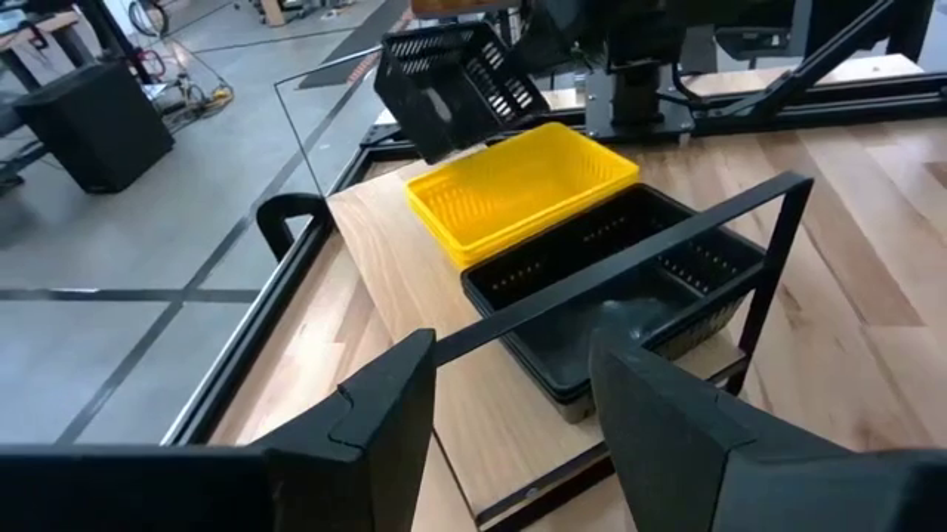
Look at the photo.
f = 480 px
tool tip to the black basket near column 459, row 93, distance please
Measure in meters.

Approximately 0.359 m.

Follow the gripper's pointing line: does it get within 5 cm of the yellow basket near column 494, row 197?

Yes.

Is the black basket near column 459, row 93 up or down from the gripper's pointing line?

Up.

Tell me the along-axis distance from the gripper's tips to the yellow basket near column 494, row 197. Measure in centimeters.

Approximately 31.5 cm.

